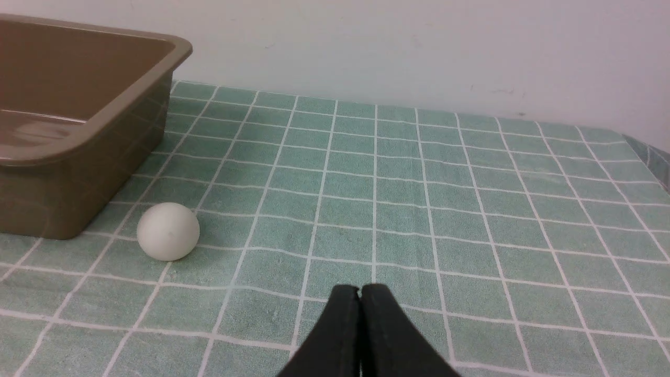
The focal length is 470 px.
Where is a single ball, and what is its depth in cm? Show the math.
Pixel: (168, 232)
Opposite edges: (168, 202), (168, 261)
Span in the image = 261 − 202 = 59 px
Real span ≈ 4.1 cm
Depth = focal length × real span / span in the image = 470 × 4.1 / 59 = 32.7 cm
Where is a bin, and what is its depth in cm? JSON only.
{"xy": [78, 142], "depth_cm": 28.5}
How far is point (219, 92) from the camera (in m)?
0.573
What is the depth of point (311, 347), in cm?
8.5
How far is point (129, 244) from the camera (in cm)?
34.8
